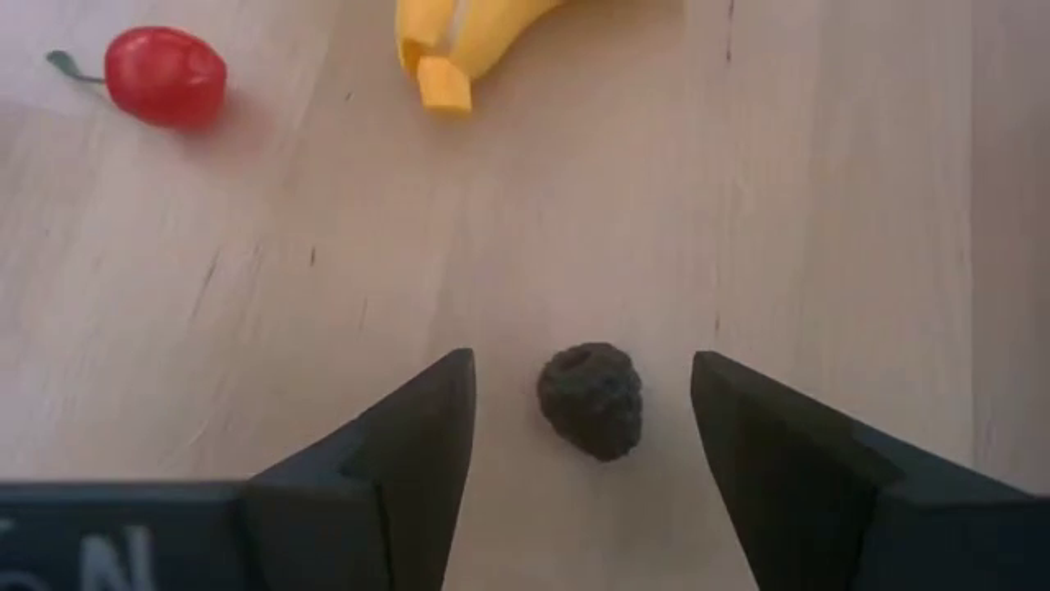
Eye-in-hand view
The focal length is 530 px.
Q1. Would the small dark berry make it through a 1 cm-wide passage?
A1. no

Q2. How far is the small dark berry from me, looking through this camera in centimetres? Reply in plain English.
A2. The depth is 11.8 cm.

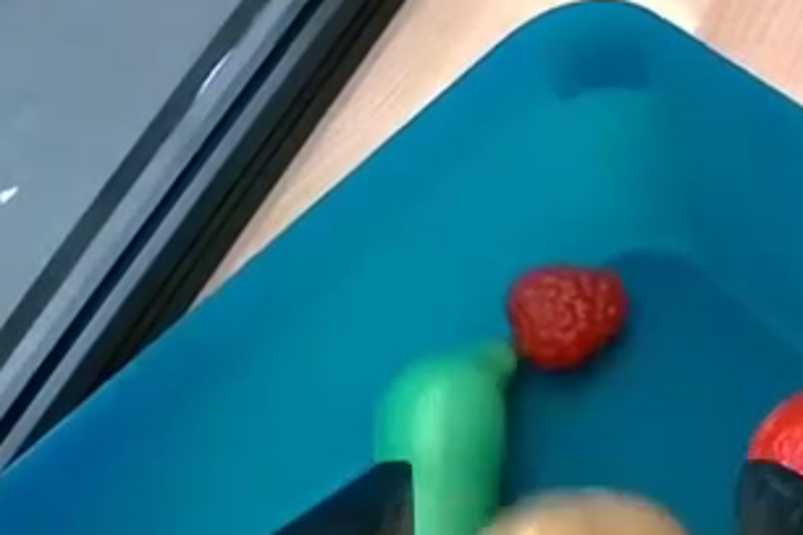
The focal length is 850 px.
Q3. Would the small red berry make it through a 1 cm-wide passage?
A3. no

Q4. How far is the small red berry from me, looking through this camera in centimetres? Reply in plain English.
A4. The depth is 18.4 cm.

